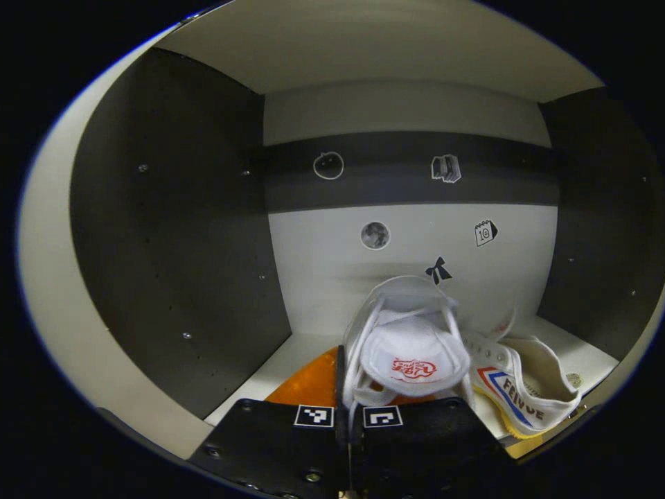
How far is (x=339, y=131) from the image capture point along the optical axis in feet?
0.886

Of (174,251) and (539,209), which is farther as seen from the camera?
(539,209)

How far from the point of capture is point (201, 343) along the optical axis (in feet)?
0.561

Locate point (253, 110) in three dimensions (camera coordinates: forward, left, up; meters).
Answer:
(0.248, 0.122, 0.227)

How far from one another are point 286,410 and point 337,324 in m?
0.303

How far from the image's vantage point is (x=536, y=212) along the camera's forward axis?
0.238 metres

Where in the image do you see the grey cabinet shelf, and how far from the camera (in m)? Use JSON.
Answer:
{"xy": [302, 350], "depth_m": 0.317}

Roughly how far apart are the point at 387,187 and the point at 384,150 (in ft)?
0.198

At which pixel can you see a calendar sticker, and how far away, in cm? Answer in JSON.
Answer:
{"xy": [484, 234], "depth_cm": 27.0}

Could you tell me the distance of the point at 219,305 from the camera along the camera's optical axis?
0.211 metres

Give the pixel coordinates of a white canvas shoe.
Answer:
[409, 344]

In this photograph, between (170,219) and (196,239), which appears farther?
(196,239)

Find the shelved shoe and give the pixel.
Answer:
[526,395]

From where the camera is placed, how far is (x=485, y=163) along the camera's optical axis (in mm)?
241

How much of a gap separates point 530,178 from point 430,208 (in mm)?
193

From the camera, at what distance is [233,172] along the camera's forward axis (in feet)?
0.761

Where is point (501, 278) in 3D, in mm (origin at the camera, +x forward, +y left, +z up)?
(281, -272, -53)

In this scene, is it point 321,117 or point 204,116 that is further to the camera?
point 321,117

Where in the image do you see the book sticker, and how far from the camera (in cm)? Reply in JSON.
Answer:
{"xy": [446, 168], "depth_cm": 25.7}

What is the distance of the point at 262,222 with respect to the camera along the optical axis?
1.005ft

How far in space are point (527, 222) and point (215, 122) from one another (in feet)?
1.497

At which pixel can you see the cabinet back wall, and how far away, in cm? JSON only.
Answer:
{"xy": [330, 263], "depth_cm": 32.6}

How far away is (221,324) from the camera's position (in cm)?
20.7
